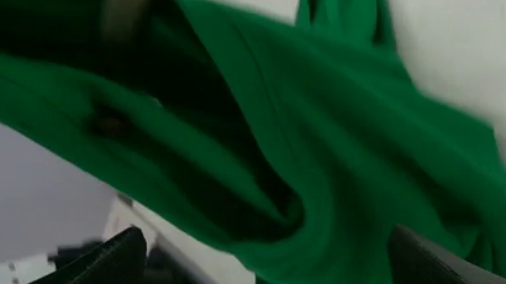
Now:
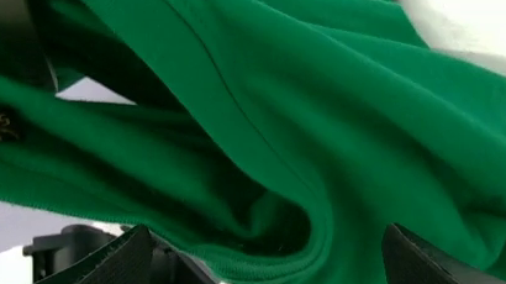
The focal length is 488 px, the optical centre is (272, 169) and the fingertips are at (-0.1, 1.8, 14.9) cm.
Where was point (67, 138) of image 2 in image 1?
[161, 141]
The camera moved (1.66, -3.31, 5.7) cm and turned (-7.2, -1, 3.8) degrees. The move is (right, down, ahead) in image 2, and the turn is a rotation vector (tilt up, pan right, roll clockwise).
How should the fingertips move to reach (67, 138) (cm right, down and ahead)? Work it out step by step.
Same point in image 1: (161, 141)
Lens distortion: small
Without the rotation = (161, 141) rotated by (7.2, 1, -3.8) degrees = (165, 86)
Disparity in x = 165 - 67 = 98 px
Pixels from centre = 165 - 272 = -107 px
Depth = (focal length × move right - pixels from centre × move ahead) / disparity = (488 × 1.66 - (-107) × 5.7) / 98 = (810.08 - (-609.9)) / 98 = 1419.98 / 98 = 14.5 cm
Right of the camera = (x - centre x) × depth / focal length = (67 - 272) × 14.5 / 488 = -6.1 cm
Down from the camera = (y - centre y) × depth / focal length = (138 - 169) × 14.5 / 488 = -0.9 cm
From the fingertips = (right, down, depth) - fingertips = (-6.1, -0.9, 14.5) - (-0.1, 1.8, 14.9) = (-6.0, -2.7, -0.4) cm
Is that point where the fingertips would close? no
